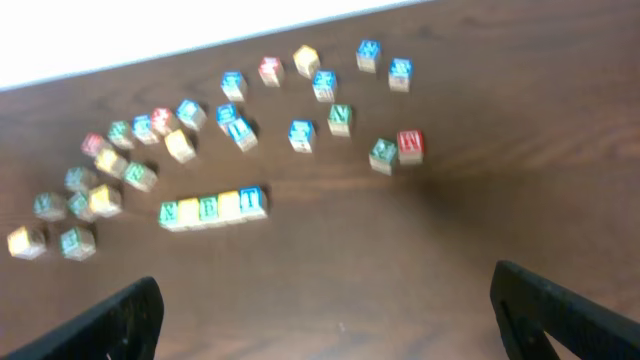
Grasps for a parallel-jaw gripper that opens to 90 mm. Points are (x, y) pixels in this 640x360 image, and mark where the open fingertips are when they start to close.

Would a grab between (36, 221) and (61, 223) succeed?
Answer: No

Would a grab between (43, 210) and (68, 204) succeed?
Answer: Yes

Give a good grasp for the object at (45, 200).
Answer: [[53, 221], [60, 192]]

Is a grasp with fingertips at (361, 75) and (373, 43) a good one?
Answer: Yes

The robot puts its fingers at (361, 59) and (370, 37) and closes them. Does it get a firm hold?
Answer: No

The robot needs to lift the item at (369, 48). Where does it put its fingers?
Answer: [[354, 56], [385, 61]]

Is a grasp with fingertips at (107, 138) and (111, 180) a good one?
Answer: Yes

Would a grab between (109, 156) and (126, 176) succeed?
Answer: No

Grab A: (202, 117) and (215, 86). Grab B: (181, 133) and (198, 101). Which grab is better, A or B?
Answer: B

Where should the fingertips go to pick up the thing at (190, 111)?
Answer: [[183, 131], [199, 103]]

